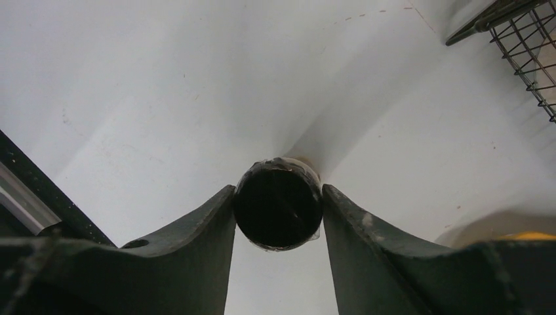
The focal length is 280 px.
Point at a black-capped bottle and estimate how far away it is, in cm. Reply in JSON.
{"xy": [278, 209], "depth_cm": 12.3}
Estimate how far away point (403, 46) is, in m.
0.217
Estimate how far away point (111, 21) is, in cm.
22.1
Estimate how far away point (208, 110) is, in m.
0.226
